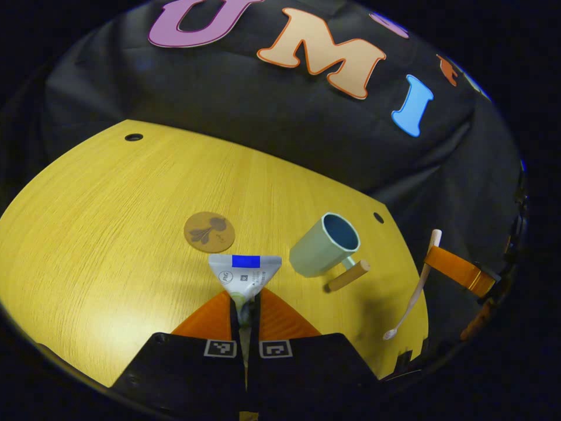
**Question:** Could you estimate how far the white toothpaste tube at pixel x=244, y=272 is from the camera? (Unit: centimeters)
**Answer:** Approx. 12.4 cm

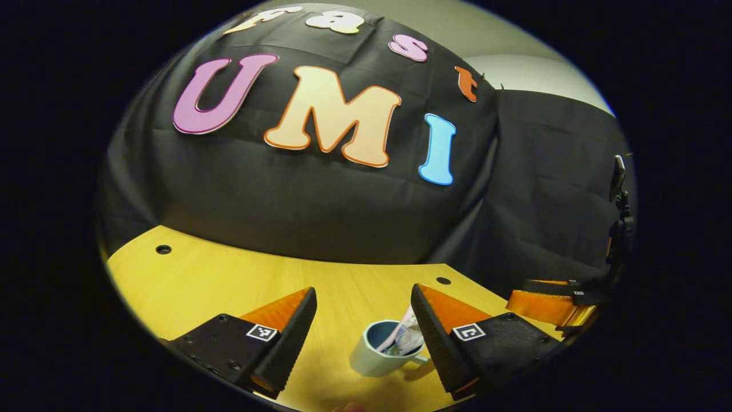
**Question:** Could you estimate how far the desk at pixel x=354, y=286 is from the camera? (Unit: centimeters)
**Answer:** Approx. 43.7 cm

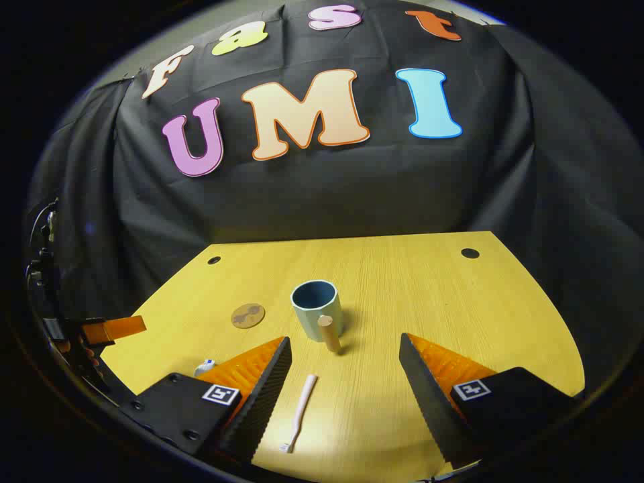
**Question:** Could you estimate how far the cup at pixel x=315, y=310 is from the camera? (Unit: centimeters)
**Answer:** Approx. 30.7 cm

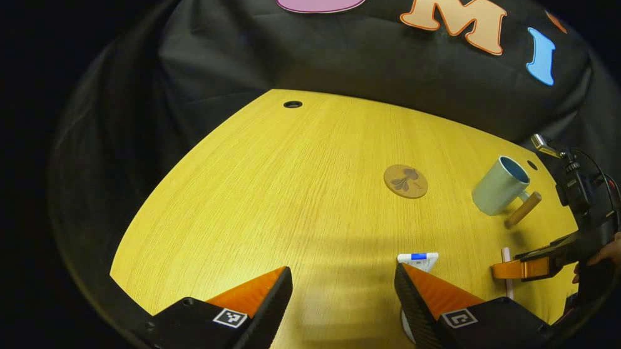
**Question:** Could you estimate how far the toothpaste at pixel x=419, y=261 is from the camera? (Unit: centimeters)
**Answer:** Approx. 18.8 cm

